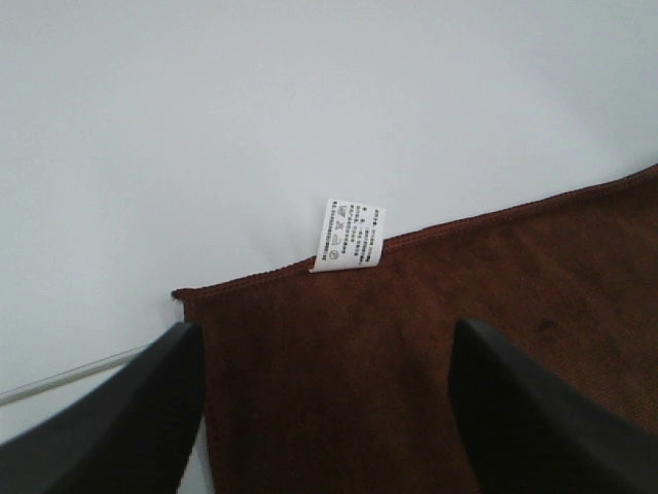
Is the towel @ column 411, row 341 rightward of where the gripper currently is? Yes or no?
Yes
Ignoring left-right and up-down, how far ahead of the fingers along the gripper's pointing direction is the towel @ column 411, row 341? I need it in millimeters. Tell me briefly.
Still 67 millimeters.
